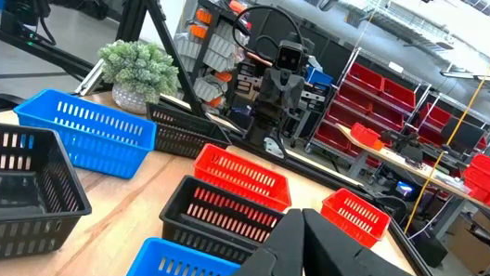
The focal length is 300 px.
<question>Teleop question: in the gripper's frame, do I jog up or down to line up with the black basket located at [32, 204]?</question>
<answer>down</answer>
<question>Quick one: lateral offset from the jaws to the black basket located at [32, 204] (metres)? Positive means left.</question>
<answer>+0.25</answer>
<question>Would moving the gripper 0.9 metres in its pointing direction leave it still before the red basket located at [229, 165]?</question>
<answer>No</answer>
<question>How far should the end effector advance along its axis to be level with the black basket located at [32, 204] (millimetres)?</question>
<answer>168</answer>
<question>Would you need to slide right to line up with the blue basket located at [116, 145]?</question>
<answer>No</answer>
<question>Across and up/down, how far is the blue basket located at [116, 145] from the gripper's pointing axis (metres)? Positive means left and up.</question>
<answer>(+0.21, -0.05)</answer>
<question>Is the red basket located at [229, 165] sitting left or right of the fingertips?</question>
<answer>left</answer>
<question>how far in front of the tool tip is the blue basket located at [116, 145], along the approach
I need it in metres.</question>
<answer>0.26</answer>
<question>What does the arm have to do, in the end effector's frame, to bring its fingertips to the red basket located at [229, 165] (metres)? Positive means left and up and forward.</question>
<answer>(+0.09, -0.12, +0.39)</answer>
